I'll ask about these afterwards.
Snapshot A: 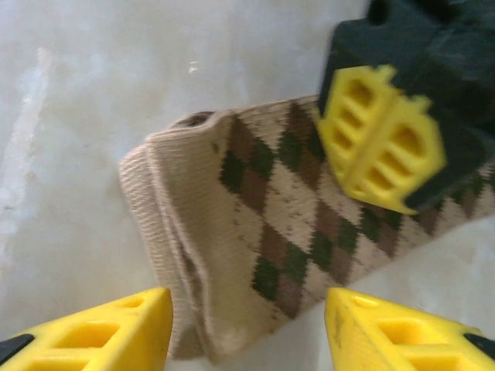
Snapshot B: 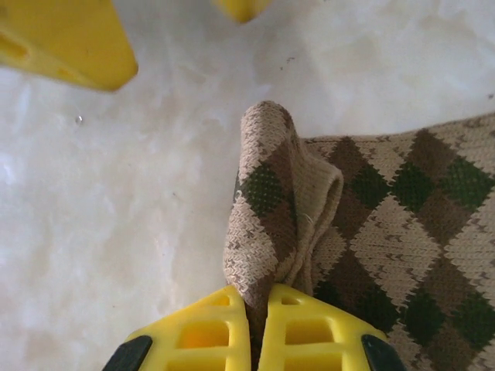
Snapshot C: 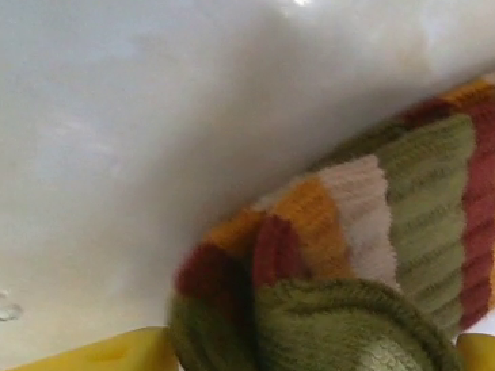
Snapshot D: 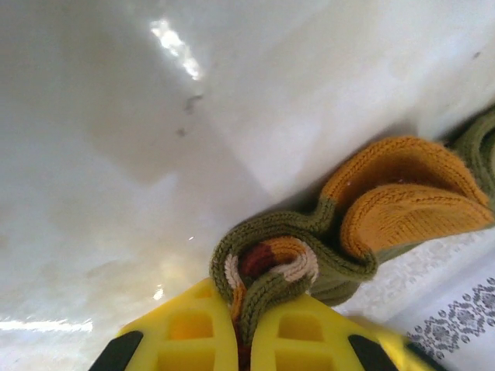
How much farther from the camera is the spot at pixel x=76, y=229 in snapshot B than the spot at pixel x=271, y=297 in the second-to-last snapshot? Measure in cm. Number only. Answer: 4.5
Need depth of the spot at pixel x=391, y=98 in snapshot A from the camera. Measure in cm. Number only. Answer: 7.8
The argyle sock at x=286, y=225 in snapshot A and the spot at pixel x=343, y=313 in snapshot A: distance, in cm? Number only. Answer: 4.9
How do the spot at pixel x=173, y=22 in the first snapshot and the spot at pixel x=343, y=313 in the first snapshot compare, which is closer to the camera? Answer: spot at pixel x=343, y=313 in the first snapshot
